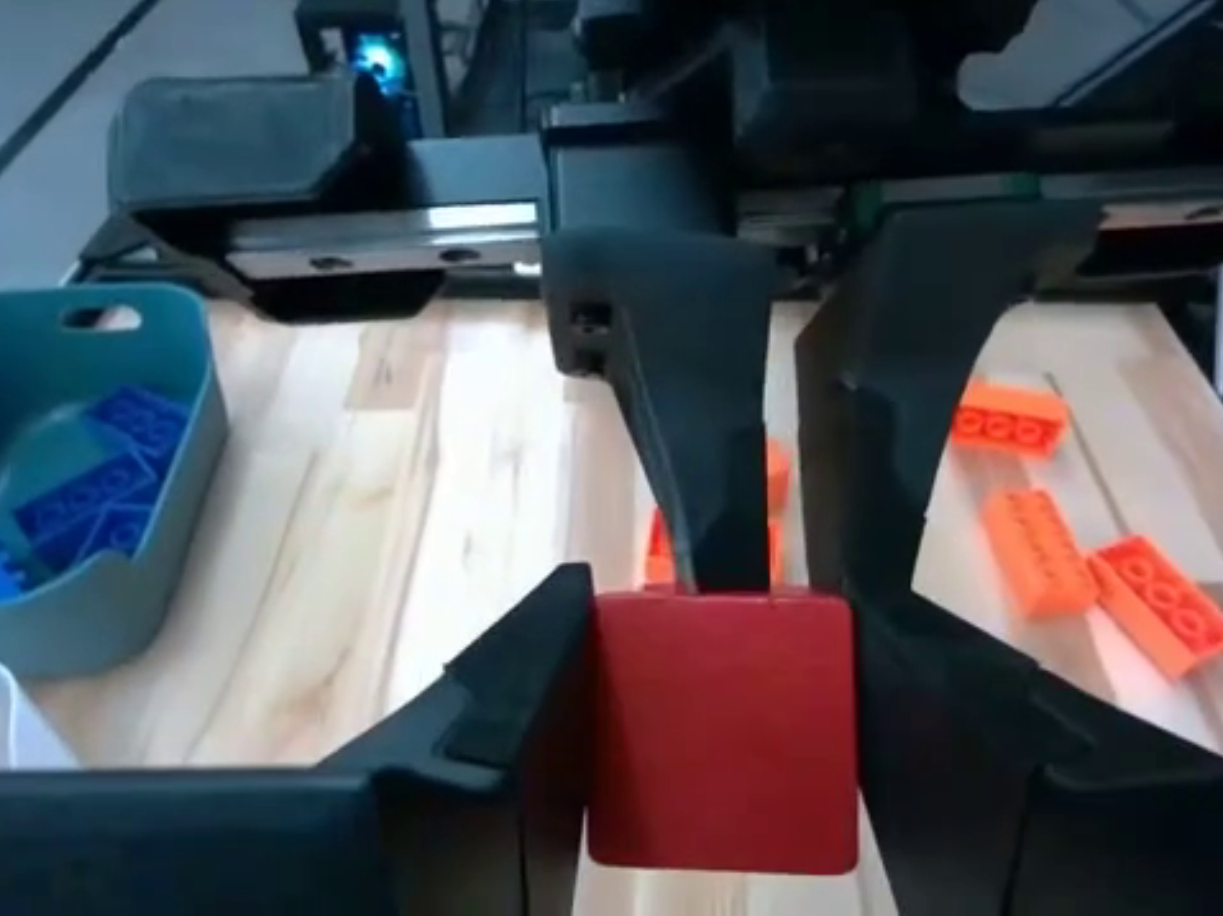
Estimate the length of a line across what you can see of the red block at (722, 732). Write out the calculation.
True size ≈ 2.7 cm
Endpoints: (598, 730), (852, 735)
Size in pixels = √((852 - 598)² + (735 - 730)²) = 254 px
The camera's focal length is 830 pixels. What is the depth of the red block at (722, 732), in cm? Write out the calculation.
Depth = focal length × true size / size in pixels = 830 × 2.7 / 254 = 8.8 cm
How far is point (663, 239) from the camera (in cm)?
10.5
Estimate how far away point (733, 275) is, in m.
0.106
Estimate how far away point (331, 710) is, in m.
0.370
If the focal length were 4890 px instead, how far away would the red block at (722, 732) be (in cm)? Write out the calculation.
Depth = focal length × true size / size in pixels = 4890 × 2.7 / 254 = 52.0 cm
